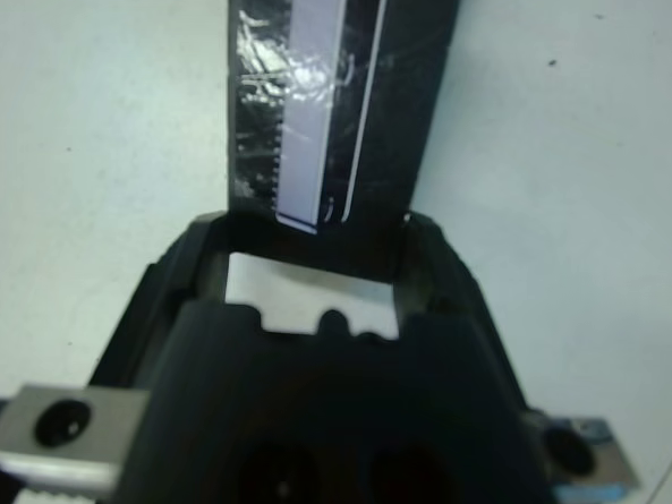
Am I right that pixel (492,156) is closer to the camera than pixel (176,254), or not?
Answer: No.
Am I right that pixel (180,2) is closer to the camera than pixel (360,270), or not?
Answer: No.
Find the distance between pixel (644,141) and the camera. Report lengths in mm. A rough figure will do.
Answer: 145 millimetres.
how far apart pixel (492,156) and pixel (176,254)
Report lengths in mm. A rough figure will do.
Answer: 127 millimetres.
Work out how far pixel (100,7) is from the camera's viewpoint. Report lengths in mm. A rough figure will do.
Answer: 136 millimetres.
Pixel (464,68) is how far from pixel (644,141) (mm)? A rough figure will do.
Answer: 81 millimetres.
i need the depth for pixel (464,68)
Report lengths in mm. A rough figure will do.
Answer: 142 millimetres.
Could you tell me how far apart pixel (100,7) and pixel (360,270) really are (mm)? A rough figure will do.
Answer: 163 millimetres.
